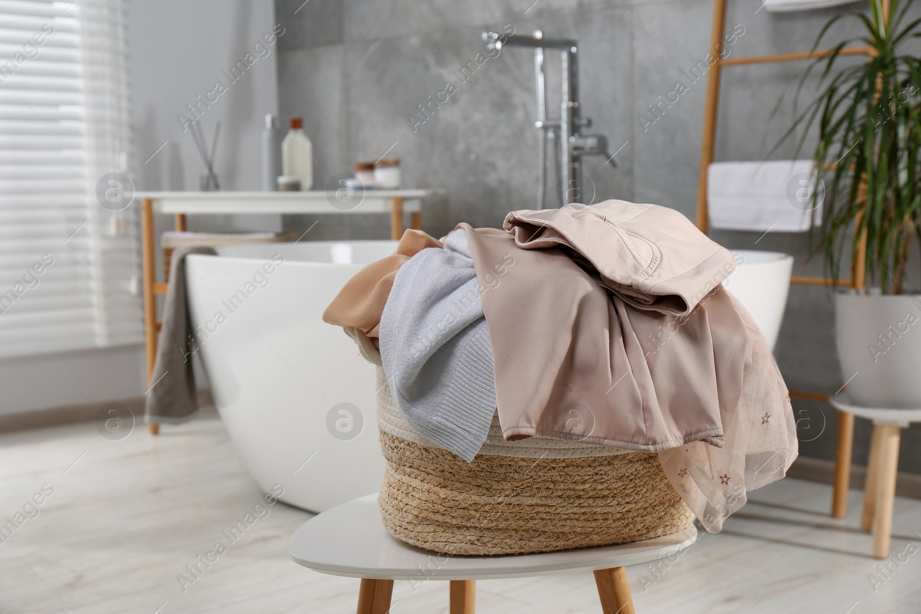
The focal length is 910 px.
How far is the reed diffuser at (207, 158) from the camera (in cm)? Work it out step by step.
Endpoints: (217, 122), (215, 191)
Real span ≈ 27.6 cm
Apparent span = sqrt((217 - 215)^2 + (191 - 122)^2) = 69 px
Distance = focal length * real span / apparent span = 910 * 27.6 / 69 = 364.0 cm
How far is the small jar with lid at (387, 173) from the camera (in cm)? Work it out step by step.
Endpoints: (387, 158), (387, 188)
Real span ≈ 10.5 cm
Apparent span = 188 - 158 = 30 px
Distance = focal length * real span / apparent span = 910 * 10.5 / 30 = 318.5 cm
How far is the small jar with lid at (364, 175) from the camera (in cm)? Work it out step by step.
Endpoints: (364, 161), (364, 188)
Real span ≈ 9.6 cm
Apparent span = 188 - 161 = 27 px
Distance = focal length * real span / apparent span = 910 * 9.6 / 27 = 323.6 cm
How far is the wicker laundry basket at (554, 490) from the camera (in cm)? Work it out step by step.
Endpoints: (381, 488), (691, 520)
Real span ≈ 32.4 cm
Apparent span = sqrt((691 - 381)^2 + (520 - 488)^2) = 312 px
Distance = focal length * real span / apparent span = 910 * 32.4 / 312 = 94.5 cm
